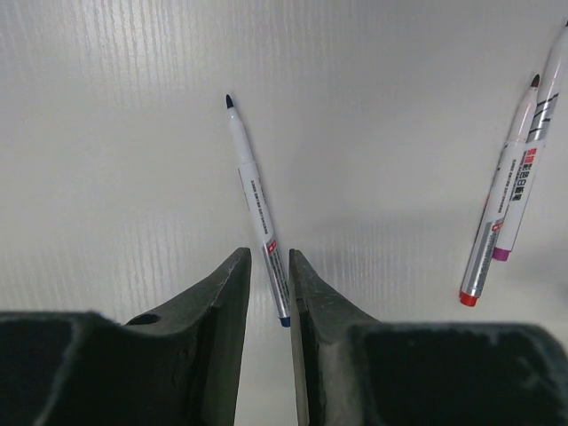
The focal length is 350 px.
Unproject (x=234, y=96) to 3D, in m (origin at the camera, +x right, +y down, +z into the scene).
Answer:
(-0.025, -0.062, 0.182)

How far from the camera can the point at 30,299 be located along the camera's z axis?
0.204 m

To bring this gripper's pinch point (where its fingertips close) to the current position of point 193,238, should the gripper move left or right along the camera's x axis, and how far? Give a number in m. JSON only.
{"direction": "left", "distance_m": 0.052}

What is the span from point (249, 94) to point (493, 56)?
0.431 ft

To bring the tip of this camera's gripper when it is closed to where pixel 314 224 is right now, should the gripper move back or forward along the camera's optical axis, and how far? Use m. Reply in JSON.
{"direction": "forward", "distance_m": 0.051}

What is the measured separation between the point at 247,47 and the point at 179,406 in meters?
0.165

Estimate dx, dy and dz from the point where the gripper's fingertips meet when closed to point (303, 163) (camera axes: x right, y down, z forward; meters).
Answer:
(0.010, -0.047, 0.042)

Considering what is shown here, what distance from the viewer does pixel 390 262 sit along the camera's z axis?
208 mm

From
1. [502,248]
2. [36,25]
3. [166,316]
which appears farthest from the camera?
[502,248]

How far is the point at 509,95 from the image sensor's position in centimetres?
18.8

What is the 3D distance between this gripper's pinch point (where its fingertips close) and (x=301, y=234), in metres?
0.054

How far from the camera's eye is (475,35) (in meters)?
0.180

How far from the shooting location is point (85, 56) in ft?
0.570

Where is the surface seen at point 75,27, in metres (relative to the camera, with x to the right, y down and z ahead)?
(-0.103, -0.093, 0.170)

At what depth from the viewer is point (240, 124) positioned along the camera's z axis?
0.183m

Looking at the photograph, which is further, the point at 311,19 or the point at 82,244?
the point at 82,244

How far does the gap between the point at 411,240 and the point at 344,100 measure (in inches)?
3.55

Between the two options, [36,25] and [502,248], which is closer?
[36,25]

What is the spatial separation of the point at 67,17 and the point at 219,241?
13.6 centimetres

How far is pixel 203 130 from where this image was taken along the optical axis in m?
0.185

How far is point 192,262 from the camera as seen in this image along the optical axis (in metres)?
0.202

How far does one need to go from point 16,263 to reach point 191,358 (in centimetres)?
19.2

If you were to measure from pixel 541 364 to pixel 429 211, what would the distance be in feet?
0.597

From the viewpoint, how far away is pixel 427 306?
0.217 metres

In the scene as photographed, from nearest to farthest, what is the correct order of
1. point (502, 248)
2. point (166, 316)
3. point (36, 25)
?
point (166, 316)
point (36, 25)
point (502, 248)

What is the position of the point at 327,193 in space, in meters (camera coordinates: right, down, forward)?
(0.025, -0.012, 0.196)

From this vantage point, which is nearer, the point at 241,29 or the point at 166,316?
the point at 166,316
